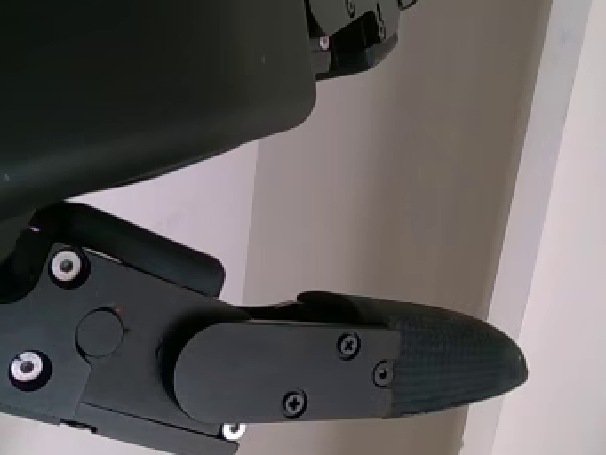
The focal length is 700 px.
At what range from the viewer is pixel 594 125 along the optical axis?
0.389 meters

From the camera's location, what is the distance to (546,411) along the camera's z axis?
0.428 m

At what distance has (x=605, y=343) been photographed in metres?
0.419

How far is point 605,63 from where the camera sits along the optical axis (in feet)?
1.251

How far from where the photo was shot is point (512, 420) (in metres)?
0.428
